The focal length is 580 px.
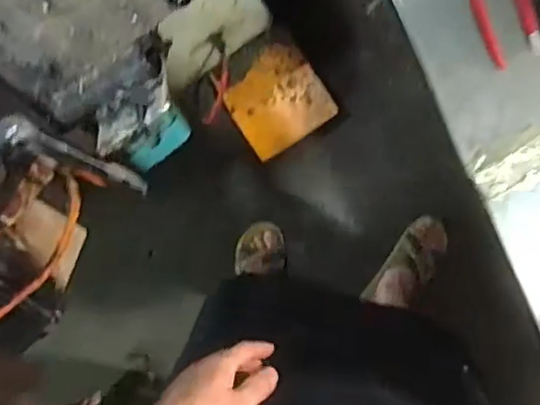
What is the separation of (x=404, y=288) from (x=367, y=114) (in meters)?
0.392

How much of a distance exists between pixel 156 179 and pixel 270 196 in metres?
0.247

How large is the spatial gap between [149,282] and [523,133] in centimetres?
95.9

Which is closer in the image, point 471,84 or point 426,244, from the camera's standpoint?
point 471,84

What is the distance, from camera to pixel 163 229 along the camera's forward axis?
4.247ft

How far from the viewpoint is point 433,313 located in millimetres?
1199

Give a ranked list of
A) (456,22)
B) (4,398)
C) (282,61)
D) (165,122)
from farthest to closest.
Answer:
(282,61) > (165,122) > (456,22) > (4,398)

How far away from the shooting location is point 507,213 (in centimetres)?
52.2

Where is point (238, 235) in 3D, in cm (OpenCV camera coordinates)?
(-6.0, 7.0, 133.2)

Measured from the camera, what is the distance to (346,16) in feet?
3.990

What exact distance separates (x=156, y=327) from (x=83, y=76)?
81.3cm

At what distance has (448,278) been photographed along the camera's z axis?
120.1 cm

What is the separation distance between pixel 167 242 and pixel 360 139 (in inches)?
18.54

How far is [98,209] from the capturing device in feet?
4.012

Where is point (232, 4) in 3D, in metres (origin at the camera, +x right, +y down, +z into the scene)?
(-0.052, -0.306, 0.908)

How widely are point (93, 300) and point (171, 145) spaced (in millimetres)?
742

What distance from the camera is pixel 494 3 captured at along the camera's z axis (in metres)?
0.490

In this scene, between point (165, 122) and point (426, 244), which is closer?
point (165, 122)

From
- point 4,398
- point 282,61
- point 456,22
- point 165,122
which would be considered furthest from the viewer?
point 282,61

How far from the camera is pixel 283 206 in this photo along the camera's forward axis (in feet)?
4.374

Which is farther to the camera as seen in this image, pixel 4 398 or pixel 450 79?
pixel 450 79

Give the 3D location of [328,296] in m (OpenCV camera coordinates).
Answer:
(0.110, 0.168, 1.048)

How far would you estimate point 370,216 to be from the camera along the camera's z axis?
4.285 ft
